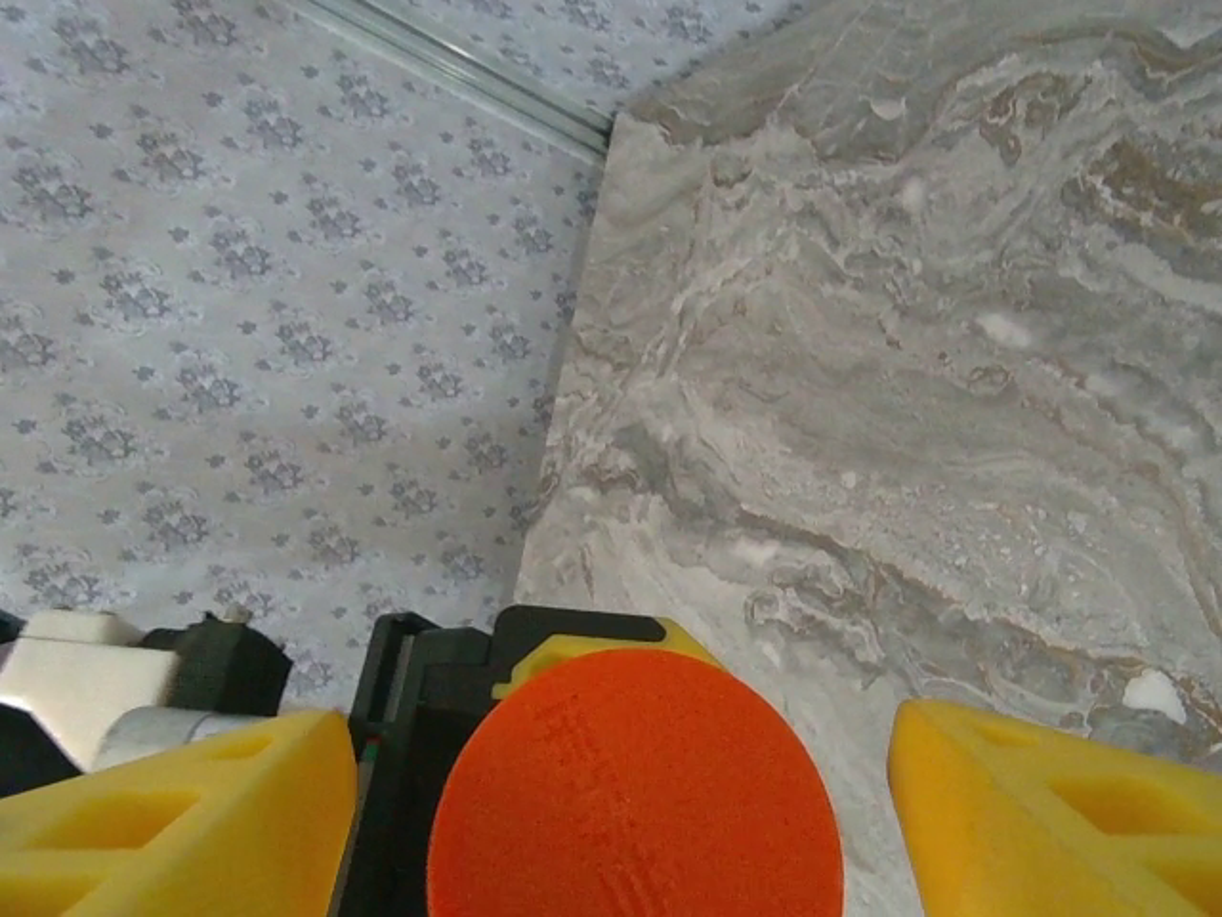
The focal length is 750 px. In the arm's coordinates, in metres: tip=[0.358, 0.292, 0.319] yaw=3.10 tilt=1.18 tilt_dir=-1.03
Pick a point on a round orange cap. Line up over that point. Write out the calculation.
Round orange cap: at (638, 795)
Spot straight below the gripper: (622, 741)
Offset right in the image ≈ 0.007 m
Offset up in the image ≈ -0.007 m
Image right, in the arm's axes = (cos(yaw), sin(yaw)) = (cos(3.10), sin(3.10)) = (-0.999, 0.042)
Image up, in the arm's axes = (-sin(yaw), cos(yaw)) = (-0.042, -0.999)
Move = offset right * image right + offset up * image up = 0.007 * (-0.999, 0.042) + (-0.007) * (-0.042, -0.999) = (-0.007, 0.007) m
Goal = tip + move = (0.358, 0.292) + (-0.007, 0.007) = (0.351, 0.299) m
Distance to move = sqrt((-0.007)^2 + 0.007^2) = 0.010 m
Lined up to begin with (within 0.02 m)? 0.010 < 0.02, so yes
